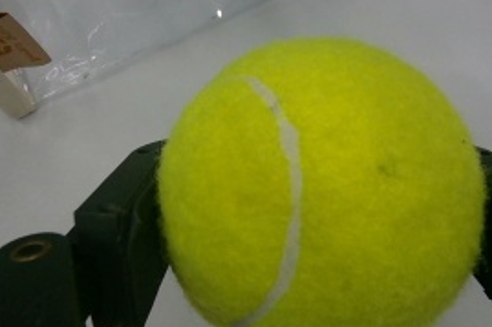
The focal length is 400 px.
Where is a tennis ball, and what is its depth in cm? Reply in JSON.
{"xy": [320, 176], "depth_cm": 6.1}
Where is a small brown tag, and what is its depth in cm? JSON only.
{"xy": [2, 39], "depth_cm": 13.3}
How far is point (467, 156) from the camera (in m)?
0.071
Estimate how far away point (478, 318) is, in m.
0.139
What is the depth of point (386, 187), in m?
0.062
